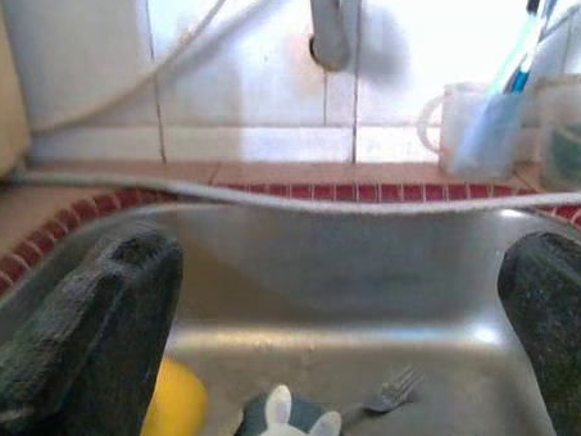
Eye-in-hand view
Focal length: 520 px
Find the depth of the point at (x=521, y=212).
That's 41.3 centimetres.
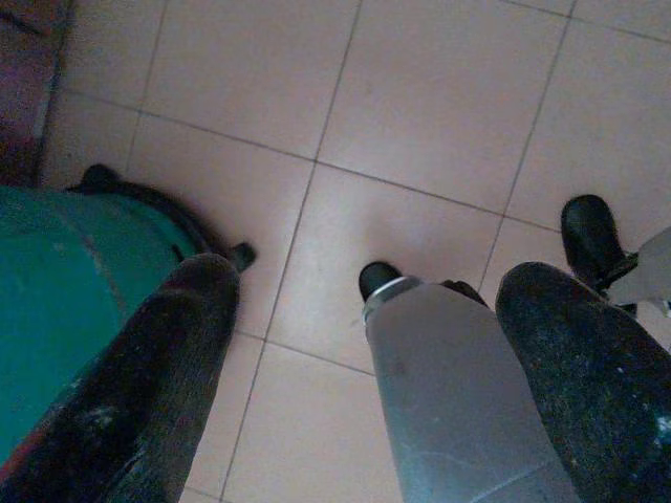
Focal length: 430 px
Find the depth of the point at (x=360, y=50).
That's 58.9 centimetres.
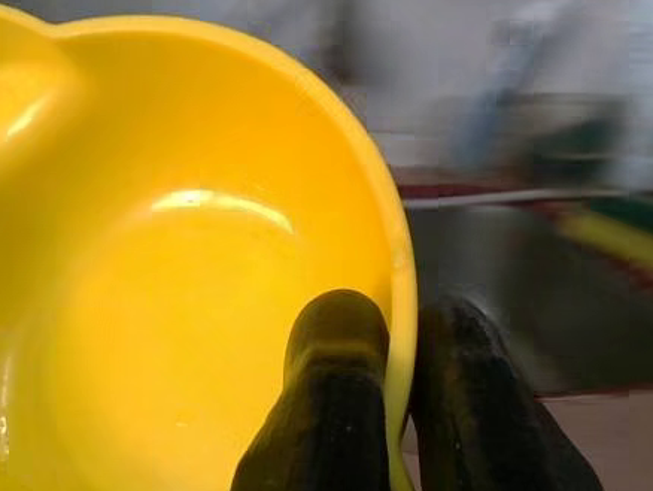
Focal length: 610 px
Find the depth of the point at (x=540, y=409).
That's 6.7 centimetres.
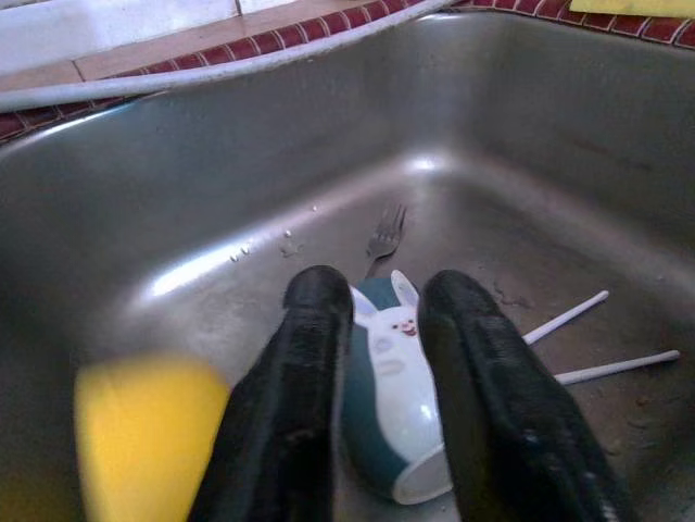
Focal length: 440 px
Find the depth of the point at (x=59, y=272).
That's 25.2 centimetres.
